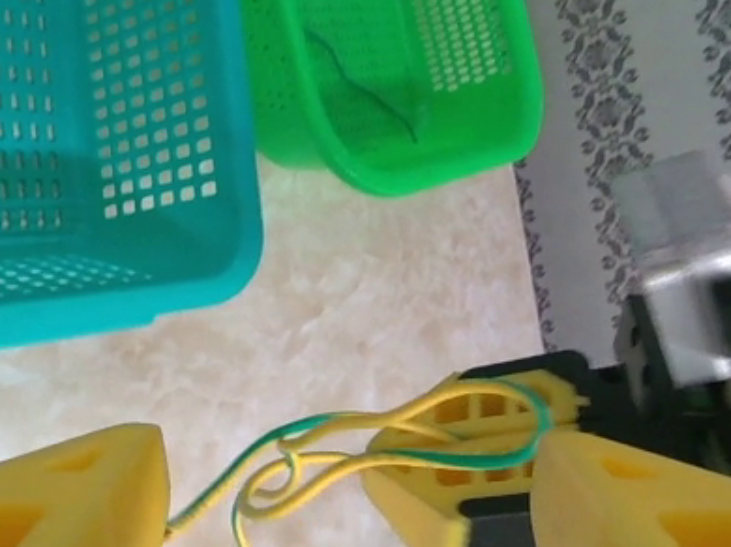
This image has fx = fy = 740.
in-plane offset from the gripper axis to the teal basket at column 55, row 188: left by 15.5 cm; down by 9.3 cm
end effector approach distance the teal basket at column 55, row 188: 27.7 cm
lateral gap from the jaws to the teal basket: left by 15.5 cm
